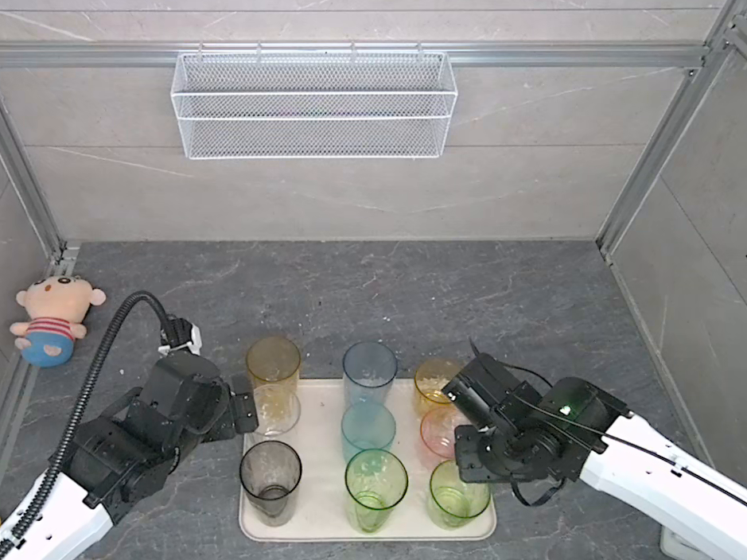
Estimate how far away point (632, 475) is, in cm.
48.5
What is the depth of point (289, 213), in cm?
121.2
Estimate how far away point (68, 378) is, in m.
1.027
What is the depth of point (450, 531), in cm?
84.9
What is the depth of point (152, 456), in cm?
52.1
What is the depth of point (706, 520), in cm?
45.0
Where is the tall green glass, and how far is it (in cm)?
(379, 471), 76.1 cm
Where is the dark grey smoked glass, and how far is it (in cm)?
(269, 483), 88.6 cm
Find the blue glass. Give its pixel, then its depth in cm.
(370, 371), 94.1 cm
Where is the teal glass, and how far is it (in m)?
(363, 425), 0.963 m
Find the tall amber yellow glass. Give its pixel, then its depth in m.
(270, 359), 0.866 m
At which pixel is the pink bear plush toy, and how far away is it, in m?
(57, 307), 1.038 m
